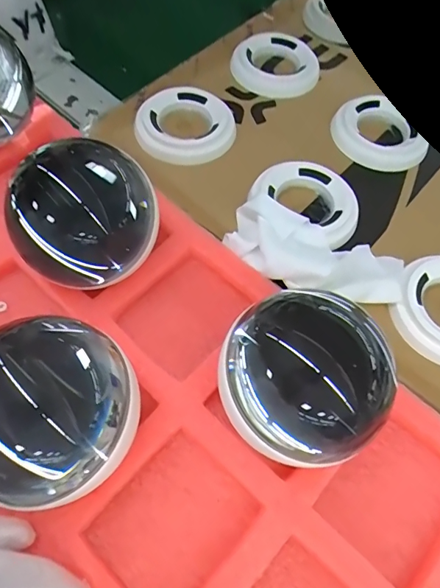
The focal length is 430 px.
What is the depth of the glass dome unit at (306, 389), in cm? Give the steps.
Endpoints: (217, 379), (396, 379)
Real span ~ 8.0 cm
Apparent span = 396 - 217 = 179 px
Depth = focal length * real span / apparent span = 430 * 8.0 / 179 = 19.2 cm
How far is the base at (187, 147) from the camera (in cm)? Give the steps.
Endpoints: (134, 127), (236, 127)
Real span ~ 7.5 cm
Apparent span = 236 - 134 = 102 px
Depth = focal length * real span / apparent span = 430 * 7.5 / 102 = 31.6 cm
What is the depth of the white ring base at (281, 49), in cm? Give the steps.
Endpoints: (230, 65), (319, 65)
Real span ~ 7.3 cm
Apparent span = 319 - 230 = 89 px
Depth = focal length * real span / apparent span = 430 * 7.3 / 89 = 35.3 cm
